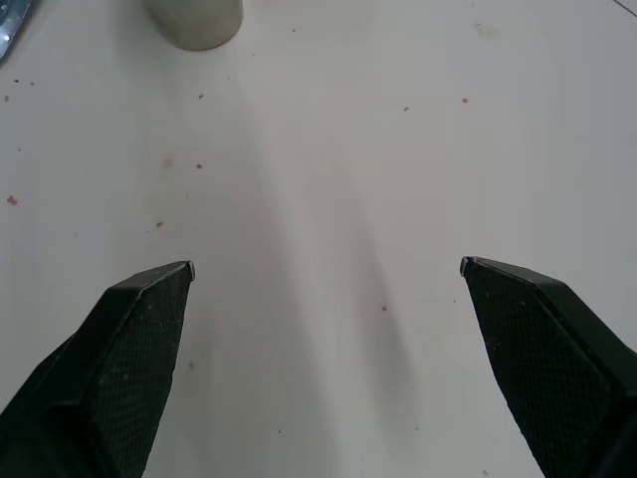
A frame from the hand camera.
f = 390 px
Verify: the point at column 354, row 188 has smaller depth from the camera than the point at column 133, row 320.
no

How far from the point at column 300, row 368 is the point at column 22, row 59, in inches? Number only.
8.4

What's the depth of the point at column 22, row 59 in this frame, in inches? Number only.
8.1

